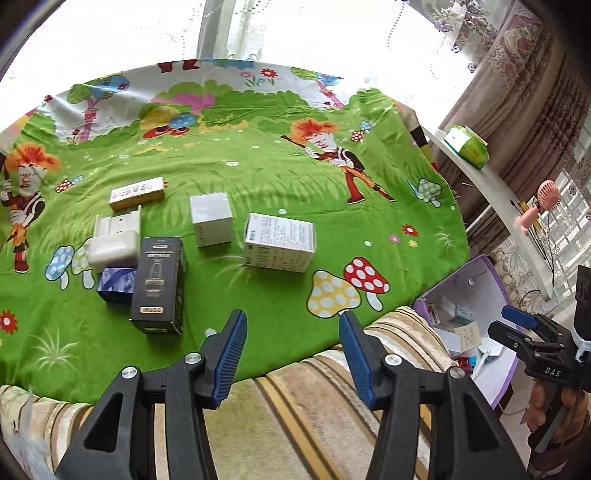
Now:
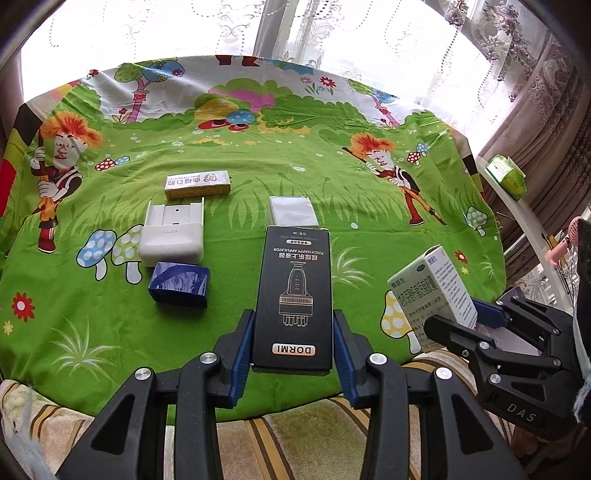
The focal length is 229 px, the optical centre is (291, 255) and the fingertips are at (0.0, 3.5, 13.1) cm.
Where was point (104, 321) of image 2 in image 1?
[69, 323]
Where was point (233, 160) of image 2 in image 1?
[170, 165]
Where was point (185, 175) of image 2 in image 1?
[126, 187]
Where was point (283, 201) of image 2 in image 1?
[202, 200]
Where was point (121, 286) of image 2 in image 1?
[79, 292]
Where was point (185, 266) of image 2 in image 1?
[125, 269]
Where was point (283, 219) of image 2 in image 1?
[201, 215]
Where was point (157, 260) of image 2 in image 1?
[104, 266]
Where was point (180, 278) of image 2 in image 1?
[122, 280]
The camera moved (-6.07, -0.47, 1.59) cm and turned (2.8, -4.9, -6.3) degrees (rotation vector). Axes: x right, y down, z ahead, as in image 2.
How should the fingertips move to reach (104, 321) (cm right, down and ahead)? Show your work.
Match in image 1: (69, 323)
Lens distortion: too large to triangulate
Depth: about 14.0 cm
Right of the camera: about -15.9 cm
Down from the camera: about 5.6 cm
From the fingertips = (right, down, depth) - fingertips = (-15.9, 5.6, 14.0) - (0.0, 3.5, 13.1) = (-15.9, 2.1, 0.9) cm
Between the fingers? no
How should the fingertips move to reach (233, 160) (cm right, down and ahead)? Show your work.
Match in image 1: (170, 165)
Lens distortion: too large to triangulate
Depth: about 30.5 cm
Right of the camera: about -8.4 cm
Down from the camera: about -13.9 cm
From the fingertips = (right, down, depth) - fingertips = (-8.4, -13.9, 30.5) - (0.0, 3.5, 13.1) = (-8.4, -17.4, 17.4) cm
Between the fingers? no
